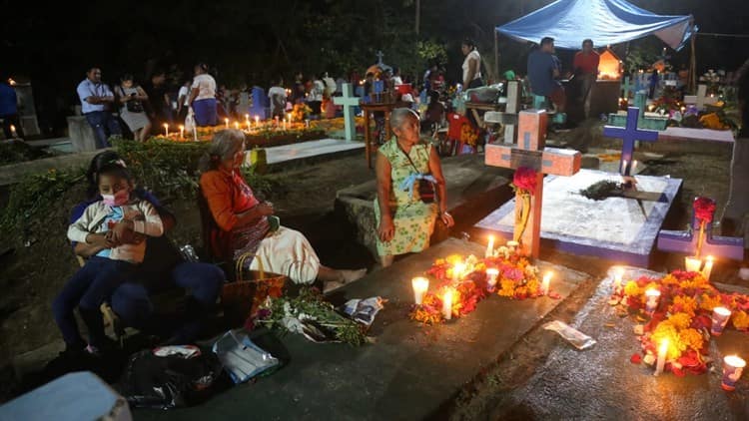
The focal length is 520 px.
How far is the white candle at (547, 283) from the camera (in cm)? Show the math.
Edge pixels: (548, 271), (543, 294)
Physical size ≈ 17.8 cm
Size in pixels = √((548 − 543)² + (294 − 271)²) = 24 px
Distance = focal length × physical size ÷ size in pixels = 520 × 17.8 ÷ 24 = 385.7 cm
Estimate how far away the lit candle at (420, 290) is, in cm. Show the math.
Edge pixels: (419, 276), (419, 305)
Physical size ≈ 20.0 cm
Size in pixels = 305 − 276 = 29 px
Distance = focal length × physical size ÷ size in pixels = 520 × 20.0 ÷ 29 = 358.6 cm
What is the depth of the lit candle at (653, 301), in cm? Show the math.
Edge pixels: (651, 288), (651, 314)
Physical size ≈ 17.2 cm
Size in pixels = 314 − 288 = 26 px
Distance = focal length × physical size ÷ size in pixels = 520 × 17.2 ÷ 26 = 344.0 cm
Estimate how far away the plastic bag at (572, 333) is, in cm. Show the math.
Edge pixels: (546, 322), (591, 347)
Physical size ≈ 31.9 cm
Size in pixels = √((591 − 546)² + (347 − 322)²) = 51 px
Distance = focal length × physical size ÷ size in pixels = 520 × 31.9 ÷ 51 = 325.3 cm
